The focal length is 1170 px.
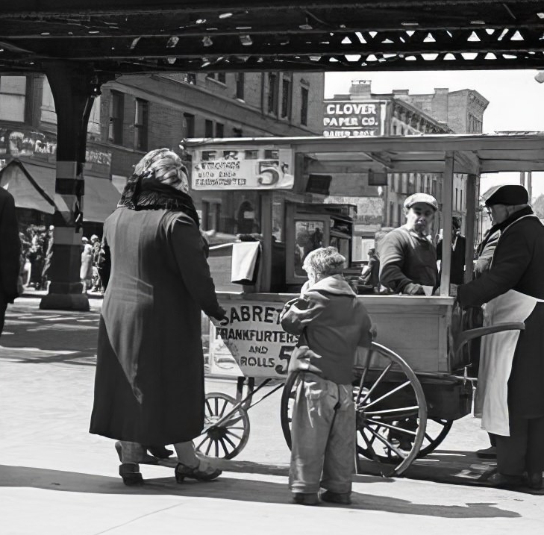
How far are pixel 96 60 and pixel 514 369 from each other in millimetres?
16256

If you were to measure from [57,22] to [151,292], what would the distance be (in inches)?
527

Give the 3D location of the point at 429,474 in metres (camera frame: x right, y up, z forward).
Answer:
(1.07, -1.41, 7.90)

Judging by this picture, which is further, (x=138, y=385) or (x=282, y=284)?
(x=282, y=284)

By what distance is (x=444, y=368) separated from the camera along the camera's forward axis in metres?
7.78

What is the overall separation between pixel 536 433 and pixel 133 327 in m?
2.67

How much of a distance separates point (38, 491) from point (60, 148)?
58.2ft

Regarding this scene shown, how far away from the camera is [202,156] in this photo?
8059 millimetres

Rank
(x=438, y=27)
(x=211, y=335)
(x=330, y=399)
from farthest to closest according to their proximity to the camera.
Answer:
(x=438, y=27) > (x=211, y=335) > (x=330, y=399)

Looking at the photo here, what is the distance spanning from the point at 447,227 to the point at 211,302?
6.30ft

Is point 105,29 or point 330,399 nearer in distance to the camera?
point 330,399

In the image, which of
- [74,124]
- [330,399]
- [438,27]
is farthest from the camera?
[74,124]

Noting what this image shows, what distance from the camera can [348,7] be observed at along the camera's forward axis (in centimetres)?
1526

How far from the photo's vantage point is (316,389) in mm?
6768

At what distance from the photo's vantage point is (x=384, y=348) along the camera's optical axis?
298 inches

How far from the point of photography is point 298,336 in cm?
778

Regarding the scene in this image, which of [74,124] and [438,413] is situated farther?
[74,124]

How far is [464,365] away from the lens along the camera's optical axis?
8.27m

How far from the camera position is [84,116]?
933 inches

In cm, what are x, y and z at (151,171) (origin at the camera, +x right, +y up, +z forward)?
(-74, 59, 712)

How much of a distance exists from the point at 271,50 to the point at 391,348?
11.9 metres

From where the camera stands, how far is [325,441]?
6.71 meters

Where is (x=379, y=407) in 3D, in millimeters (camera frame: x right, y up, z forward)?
(721, -936, 7814)
